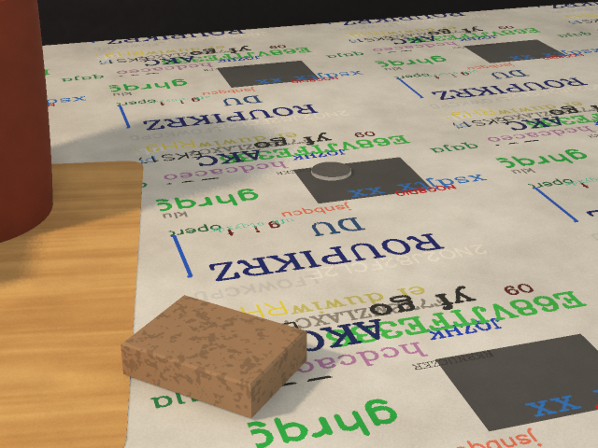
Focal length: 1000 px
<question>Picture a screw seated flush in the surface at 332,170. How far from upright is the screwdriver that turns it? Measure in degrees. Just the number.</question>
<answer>0</answer>
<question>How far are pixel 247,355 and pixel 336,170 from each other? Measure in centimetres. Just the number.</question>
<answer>20.0</answer>
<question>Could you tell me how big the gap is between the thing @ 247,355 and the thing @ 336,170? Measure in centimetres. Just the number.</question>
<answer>15.5</answer>
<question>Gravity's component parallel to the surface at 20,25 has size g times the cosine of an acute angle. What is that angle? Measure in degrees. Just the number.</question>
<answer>0</answer>
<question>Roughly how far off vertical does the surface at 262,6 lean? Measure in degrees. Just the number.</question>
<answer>0</answer>
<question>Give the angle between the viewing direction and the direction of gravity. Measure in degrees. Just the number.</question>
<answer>64</answer>
